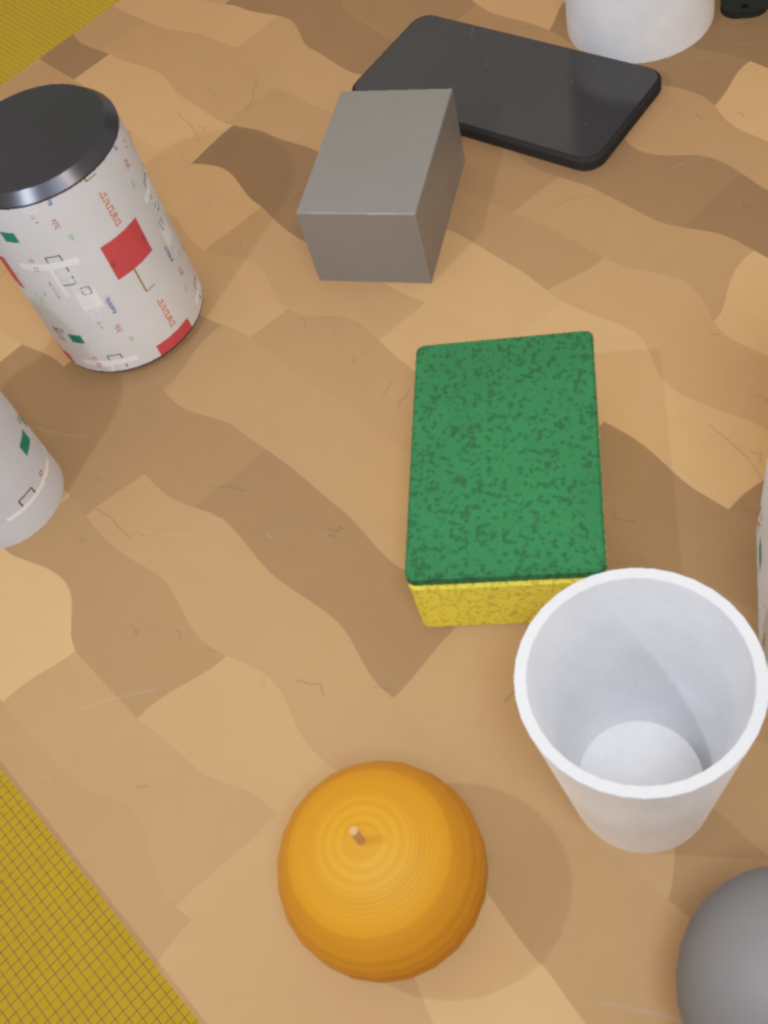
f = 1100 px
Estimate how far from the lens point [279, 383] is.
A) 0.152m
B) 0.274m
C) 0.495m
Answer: C) 0.495m
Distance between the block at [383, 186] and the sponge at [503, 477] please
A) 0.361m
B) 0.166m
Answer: B) 0.166m
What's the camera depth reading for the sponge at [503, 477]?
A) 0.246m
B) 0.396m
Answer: B) 0.396m
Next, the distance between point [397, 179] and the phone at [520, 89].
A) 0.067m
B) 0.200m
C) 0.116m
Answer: C) 0.116m
